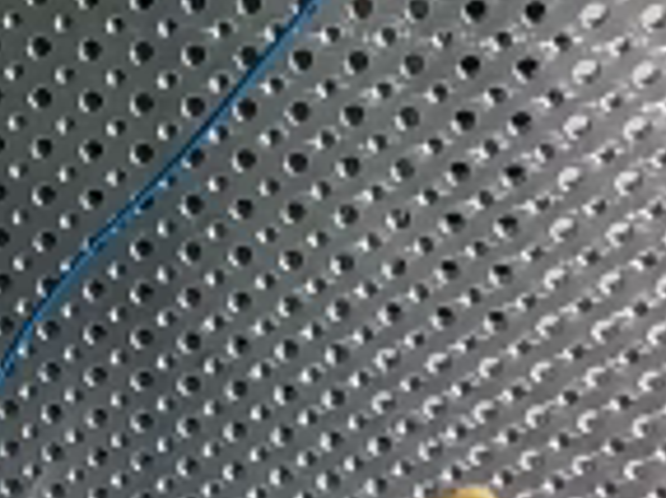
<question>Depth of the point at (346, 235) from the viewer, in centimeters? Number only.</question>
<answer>54.9</answer>
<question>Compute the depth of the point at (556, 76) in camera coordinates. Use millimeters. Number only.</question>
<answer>520</answer>
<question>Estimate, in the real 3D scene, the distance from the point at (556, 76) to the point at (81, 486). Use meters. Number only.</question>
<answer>0.263</answer>
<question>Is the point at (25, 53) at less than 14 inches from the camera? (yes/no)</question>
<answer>no</answer>
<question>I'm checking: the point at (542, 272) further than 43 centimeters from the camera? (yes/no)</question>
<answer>yes</answer>
